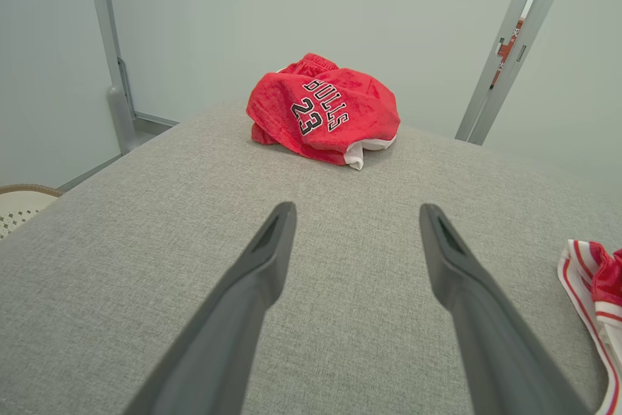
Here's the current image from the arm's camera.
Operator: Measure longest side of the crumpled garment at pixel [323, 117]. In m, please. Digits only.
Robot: 0.172
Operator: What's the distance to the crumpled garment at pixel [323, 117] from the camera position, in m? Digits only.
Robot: 0.346
